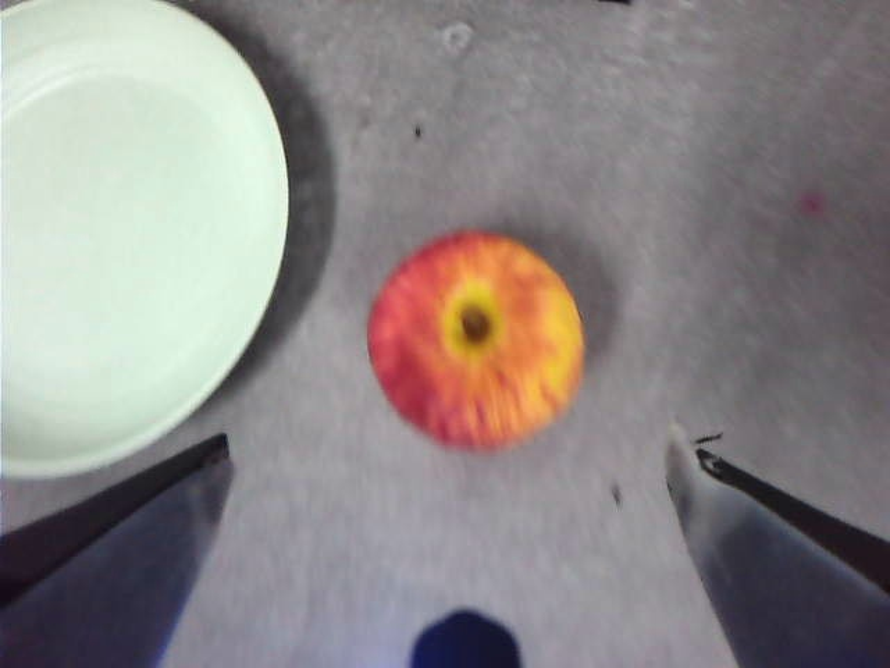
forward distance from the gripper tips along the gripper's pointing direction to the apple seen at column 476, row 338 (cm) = 6.4
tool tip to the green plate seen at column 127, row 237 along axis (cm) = 15.9
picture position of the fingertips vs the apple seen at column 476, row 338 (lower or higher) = lower
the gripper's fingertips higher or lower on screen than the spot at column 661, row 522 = higher
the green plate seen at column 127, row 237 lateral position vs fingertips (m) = 0.144 to the left
